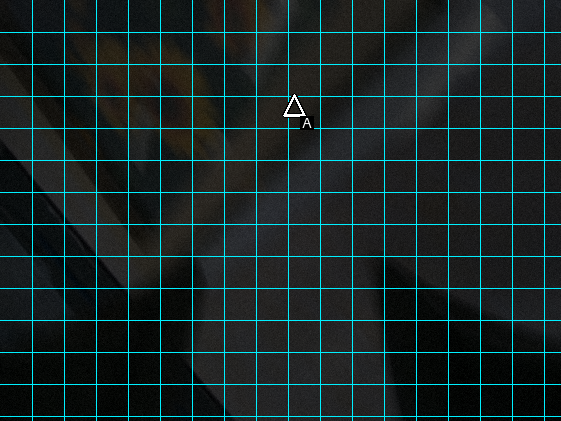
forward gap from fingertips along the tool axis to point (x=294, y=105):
0.062 m
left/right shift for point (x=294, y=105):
0.003 m right
